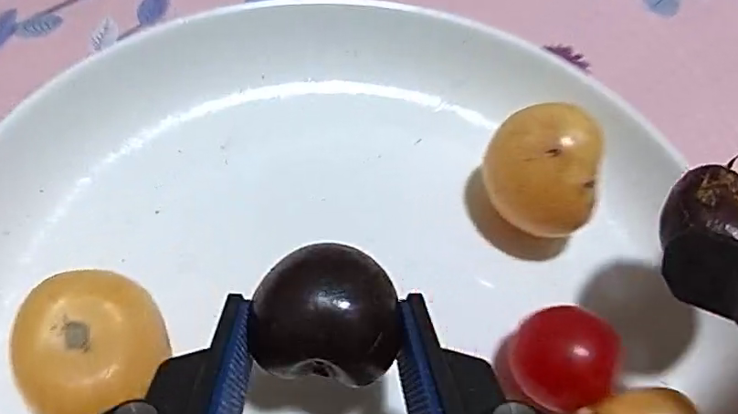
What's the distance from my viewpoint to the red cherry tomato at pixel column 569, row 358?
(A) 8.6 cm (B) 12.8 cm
(B)
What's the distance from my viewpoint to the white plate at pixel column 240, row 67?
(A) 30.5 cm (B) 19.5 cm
(B)
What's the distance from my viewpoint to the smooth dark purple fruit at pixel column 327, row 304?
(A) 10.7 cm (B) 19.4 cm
(A)
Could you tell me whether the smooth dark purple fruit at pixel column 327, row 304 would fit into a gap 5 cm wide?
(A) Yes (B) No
(A)
